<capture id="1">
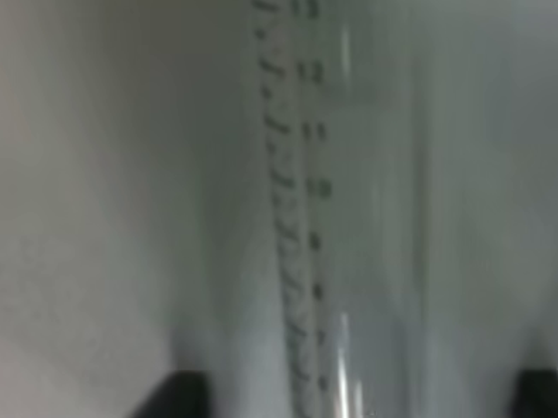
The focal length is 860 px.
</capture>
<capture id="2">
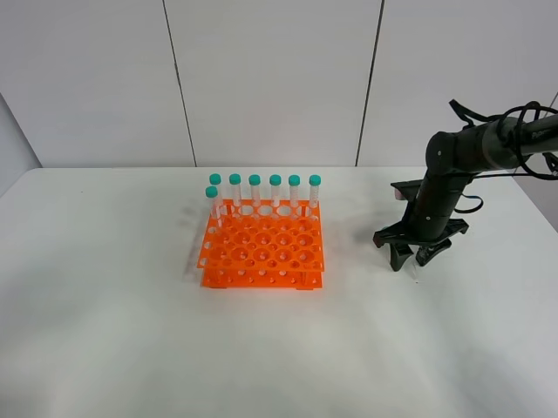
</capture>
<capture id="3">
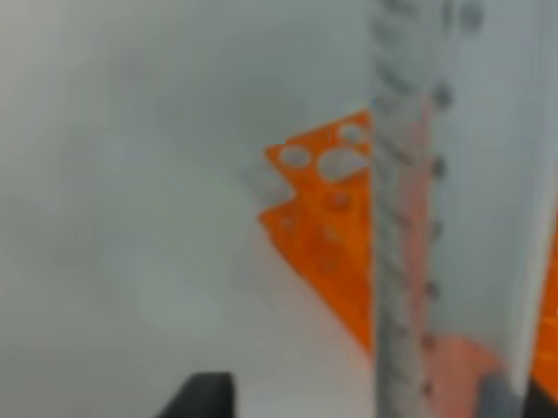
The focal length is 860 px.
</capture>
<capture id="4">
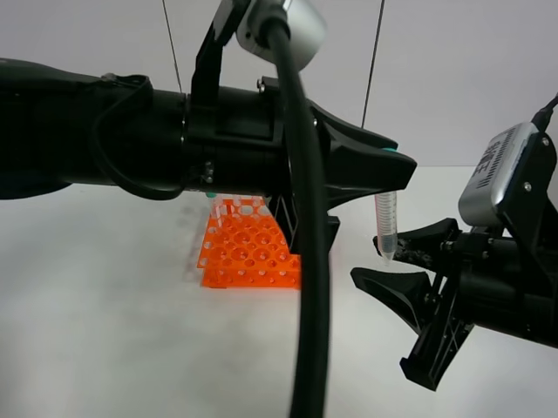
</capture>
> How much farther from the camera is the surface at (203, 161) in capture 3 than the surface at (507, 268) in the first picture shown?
15.0 inches.
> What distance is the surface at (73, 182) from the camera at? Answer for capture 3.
18.6 inches.
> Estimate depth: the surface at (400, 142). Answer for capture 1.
4.2 inches.
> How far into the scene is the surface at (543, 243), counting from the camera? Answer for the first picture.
4.4 inches.
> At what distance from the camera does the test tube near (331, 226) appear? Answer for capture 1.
4.4 inches.
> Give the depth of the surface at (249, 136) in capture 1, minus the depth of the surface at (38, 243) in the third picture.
-13.1 inches.
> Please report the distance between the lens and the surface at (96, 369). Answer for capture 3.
15.7 inches.
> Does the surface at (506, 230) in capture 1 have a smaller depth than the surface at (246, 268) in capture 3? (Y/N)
Y.
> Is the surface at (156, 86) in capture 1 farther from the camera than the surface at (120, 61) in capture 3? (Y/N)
N.
